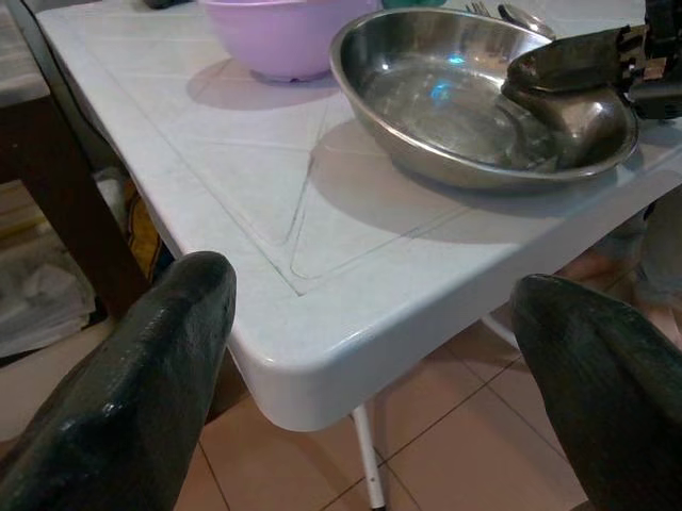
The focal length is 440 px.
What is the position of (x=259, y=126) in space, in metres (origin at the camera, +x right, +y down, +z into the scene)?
(-0.059, -0.089, 0.301)

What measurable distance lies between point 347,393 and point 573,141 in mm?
199

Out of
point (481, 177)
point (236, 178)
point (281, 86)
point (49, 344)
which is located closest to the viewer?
point (481, 177)

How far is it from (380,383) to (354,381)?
0.76 inches

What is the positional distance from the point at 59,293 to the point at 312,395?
836mm

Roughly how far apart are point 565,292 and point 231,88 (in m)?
0.329

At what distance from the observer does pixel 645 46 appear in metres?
0.230

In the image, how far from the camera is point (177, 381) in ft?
0.223

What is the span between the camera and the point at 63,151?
0.442 metres

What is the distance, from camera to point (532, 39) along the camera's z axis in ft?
0.961

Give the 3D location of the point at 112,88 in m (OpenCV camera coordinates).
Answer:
(-0.199, -0.142, 0.369)

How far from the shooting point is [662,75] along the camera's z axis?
0.747ft

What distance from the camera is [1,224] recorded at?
89.3 centimetres

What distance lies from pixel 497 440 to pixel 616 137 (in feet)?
2.499

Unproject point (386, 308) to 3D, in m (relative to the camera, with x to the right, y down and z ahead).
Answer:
(0.017, 0.022, 0.178)

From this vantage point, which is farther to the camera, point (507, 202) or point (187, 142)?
point (187, 142)

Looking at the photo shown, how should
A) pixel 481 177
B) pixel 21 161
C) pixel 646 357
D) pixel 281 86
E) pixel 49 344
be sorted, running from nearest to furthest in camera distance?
pixel 646 357 < pixel 481 177 < pixel 281 86 < pixel 21 161 < pixel 49 344

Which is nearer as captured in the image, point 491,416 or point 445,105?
point 445,105

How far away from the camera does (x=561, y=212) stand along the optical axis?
0.733 feet

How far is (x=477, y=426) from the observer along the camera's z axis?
33.78 inches

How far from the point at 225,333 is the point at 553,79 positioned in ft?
0.862

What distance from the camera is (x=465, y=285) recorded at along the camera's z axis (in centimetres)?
19.4

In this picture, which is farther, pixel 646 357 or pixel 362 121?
pixel 362 121
